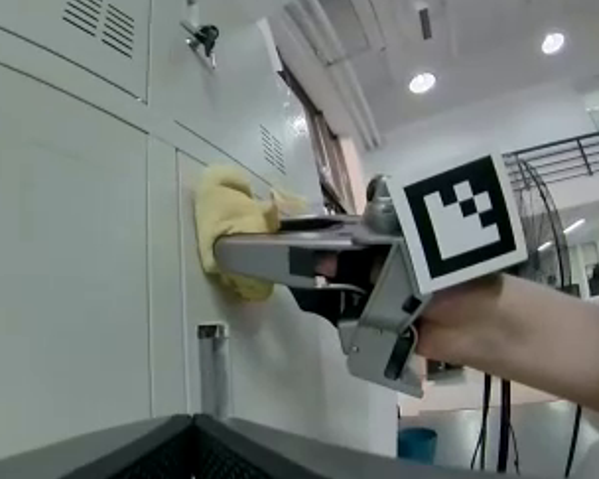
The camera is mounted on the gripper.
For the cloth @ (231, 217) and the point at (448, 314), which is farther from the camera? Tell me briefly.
The cloth @ (231, 217) is further away.
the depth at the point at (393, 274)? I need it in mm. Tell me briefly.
The point at (393, 274) sits about 176 mm away.
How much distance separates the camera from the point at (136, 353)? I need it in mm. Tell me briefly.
Roughly 148 mm.
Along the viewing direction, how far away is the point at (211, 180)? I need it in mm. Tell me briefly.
I'd say 227 mm.
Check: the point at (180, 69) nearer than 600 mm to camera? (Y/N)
Y
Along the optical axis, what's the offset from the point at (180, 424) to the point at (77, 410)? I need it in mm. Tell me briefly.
Around 21 mm deeper.
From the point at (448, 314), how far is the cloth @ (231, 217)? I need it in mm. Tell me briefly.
Approximately 162 mm.
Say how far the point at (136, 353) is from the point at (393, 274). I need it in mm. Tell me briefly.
roughly 156 mm
